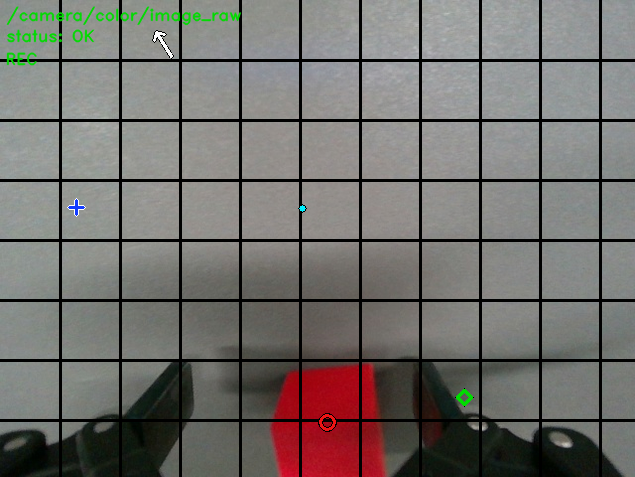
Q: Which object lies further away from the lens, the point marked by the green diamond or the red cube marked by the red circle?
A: the point marked by the green diamond
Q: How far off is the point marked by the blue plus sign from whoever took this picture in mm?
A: 149 millimeters
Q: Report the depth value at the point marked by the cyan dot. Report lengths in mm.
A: 143 millimeters
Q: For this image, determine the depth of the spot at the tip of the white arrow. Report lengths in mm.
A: 136 millimeters
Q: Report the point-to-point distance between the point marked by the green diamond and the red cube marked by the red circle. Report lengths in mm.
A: 62 millimeters
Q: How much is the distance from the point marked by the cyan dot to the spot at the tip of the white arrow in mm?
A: 81 millimeters
